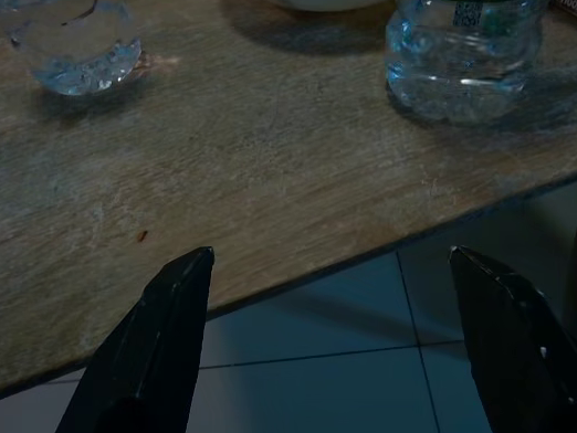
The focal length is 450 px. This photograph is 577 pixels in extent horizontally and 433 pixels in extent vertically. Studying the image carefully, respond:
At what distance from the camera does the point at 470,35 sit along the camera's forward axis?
0.152 m

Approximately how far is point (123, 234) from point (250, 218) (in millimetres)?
47

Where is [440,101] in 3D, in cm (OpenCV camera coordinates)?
(6.0, -4.5, 17.3)

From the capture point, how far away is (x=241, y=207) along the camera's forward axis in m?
0.168

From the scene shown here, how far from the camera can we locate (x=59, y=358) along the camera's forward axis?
141mm

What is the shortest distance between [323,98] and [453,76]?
5.7 centimetres

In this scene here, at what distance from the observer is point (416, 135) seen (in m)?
0.179

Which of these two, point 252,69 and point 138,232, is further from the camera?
point 252,69

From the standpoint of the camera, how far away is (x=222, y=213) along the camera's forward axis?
168 millimetres

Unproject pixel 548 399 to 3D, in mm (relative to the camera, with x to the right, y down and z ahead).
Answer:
(38, 27, 64)

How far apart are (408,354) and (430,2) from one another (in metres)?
0.697

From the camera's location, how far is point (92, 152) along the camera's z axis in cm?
19.5

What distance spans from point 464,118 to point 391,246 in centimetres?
6.5

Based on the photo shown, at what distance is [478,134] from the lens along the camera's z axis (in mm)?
175

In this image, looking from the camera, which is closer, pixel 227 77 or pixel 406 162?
pixel 406 162

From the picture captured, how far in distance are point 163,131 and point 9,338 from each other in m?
0.098

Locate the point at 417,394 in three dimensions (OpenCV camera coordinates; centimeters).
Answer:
(20.8, 29.0, 71.2)

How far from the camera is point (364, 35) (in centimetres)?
21.9

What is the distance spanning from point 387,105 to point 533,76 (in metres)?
0.066

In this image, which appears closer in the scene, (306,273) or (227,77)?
(306,273)

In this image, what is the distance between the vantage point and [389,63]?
18.2 centimetres
